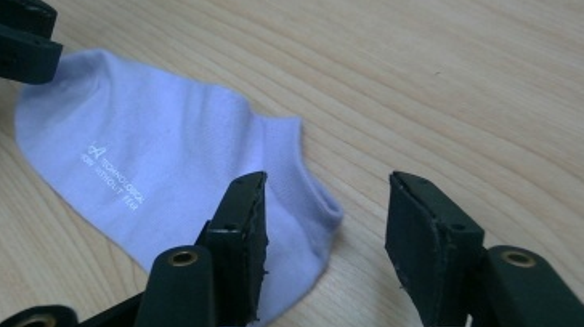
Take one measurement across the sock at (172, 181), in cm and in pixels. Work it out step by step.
Actual size: about 8.0 cm
Edge pixels: (118, 242), (246, 101)
Size in the image = sqrt((246 - 118)^2 + (242 - 101)^2) = 190 px
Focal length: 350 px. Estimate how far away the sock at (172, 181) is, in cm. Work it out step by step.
Distance = focal length * actual size / size in the image = 350 * 8.0 / 190 = 14.7 cm
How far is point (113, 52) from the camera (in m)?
0.208
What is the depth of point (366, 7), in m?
0.204
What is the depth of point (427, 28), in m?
0.189
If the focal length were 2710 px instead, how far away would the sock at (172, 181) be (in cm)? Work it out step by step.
Distance = focal length * actual size / size in the image = 2710 * 8.0 / 190 = 114.1 cm
